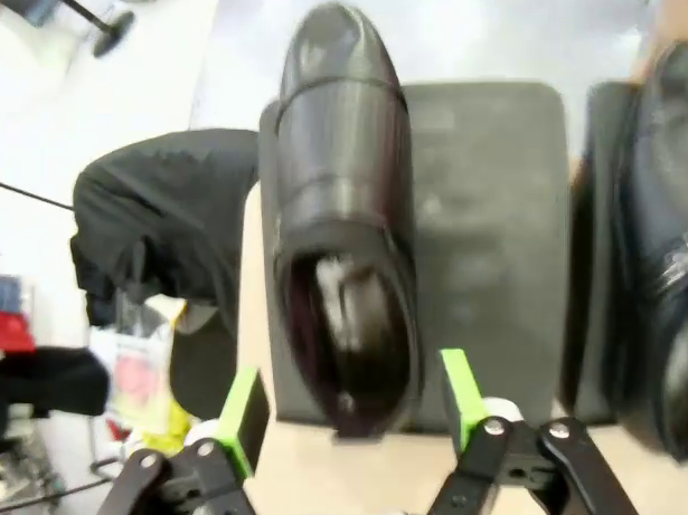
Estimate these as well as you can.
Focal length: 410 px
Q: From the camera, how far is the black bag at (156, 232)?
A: 72.1 centimetres
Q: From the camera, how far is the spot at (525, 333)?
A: 24.6 centimetres
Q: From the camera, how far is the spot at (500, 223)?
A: 24.2 centimetres
